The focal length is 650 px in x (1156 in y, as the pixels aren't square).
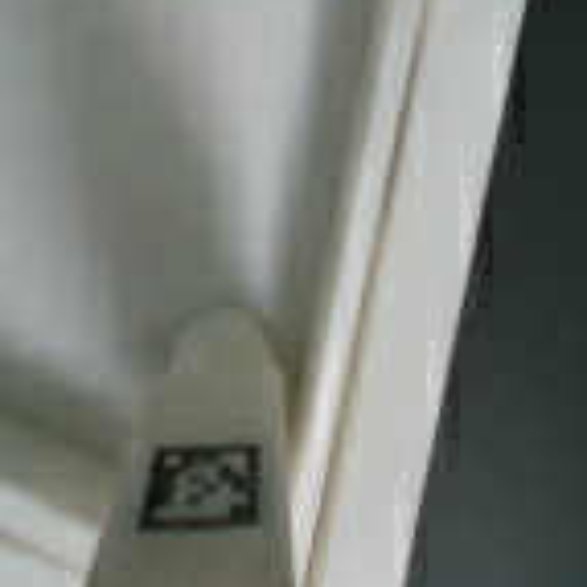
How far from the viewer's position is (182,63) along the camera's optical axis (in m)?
0.17

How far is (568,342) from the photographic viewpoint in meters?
0.19

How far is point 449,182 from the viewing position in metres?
0.15

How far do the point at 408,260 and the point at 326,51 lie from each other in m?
0.04

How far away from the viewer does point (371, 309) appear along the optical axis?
15.3 cm

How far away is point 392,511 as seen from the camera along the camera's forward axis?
15.9 centimetres

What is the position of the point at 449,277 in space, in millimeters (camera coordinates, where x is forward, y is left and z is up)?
(153, -37, 2)

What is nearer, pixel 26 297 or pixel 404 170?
pixel 404 170

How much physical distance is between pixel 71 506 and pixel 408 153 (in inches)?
3.73

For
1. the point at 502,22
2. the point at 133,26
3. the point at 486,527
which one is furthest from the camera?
the point at 486,527

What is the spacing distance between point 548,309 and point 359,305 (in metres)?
0.07

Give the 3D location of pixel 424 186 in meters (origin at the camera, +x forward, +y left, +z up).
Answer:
(0.151, -0.031, 0.014)

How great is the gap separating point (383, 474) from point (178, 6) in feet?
0.28

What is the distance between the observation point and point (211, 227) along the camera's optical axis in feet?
0.58

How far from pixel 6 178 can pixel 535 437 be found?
0.15m

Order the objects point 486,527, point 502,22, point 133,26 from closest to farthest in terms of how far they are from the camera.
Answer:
point 502,22 → point 133,26 → point 486,527

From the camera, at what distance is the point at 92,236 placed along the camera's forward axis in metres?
0.17

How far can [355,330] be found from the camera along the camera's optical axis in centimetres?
15.5

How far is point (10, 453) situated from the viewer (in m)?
0.17

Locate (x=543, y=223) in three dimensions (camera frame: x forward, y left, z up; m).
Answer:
(0.184, -0.071, 0.011)

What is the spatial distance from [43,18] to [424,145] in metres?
0.10

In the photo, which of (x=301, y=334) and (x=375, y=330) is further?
(x=301, y=334)

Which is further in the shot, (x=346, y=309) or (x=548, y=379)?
(x=548, y=379)
